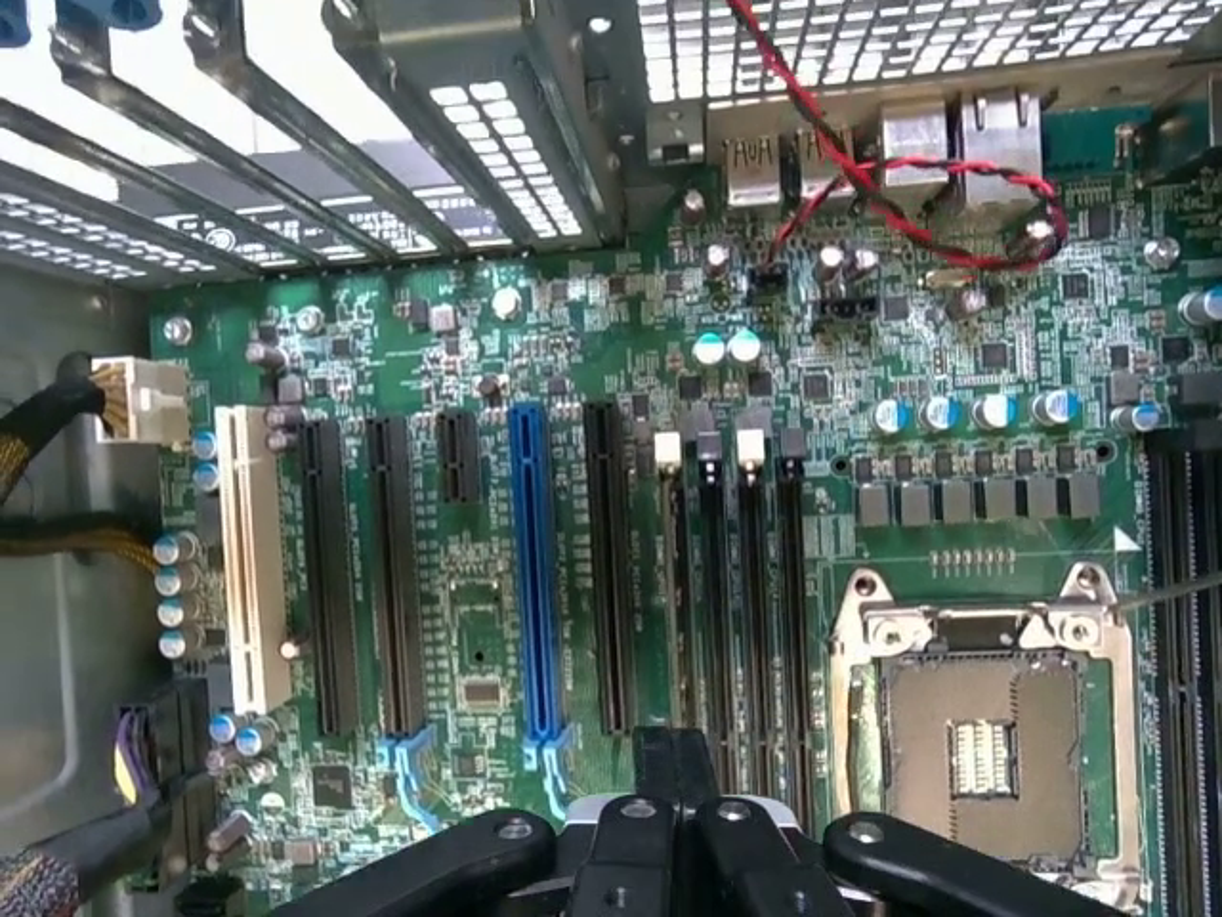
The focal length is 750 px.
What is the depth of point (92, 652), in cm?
20.6
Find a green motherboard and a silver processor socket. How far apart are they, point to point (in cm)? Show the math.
Green motherboard: at (480, 633), depth ≈ 21.5 cm
Silver processor socket: at (974, 734), depth ≈ 19.8 cm
Gap across the image ≈ 13.6 cm
Depth gap = 21.5 − 19.8 = 1.7 cm
Straight-line distance = √(gap across the image² + depth gap²) = √(13.6² + 1.7²) = 13.7 cm
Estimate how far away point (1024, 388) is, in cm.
19.5
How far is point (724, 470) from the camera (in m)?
0.203
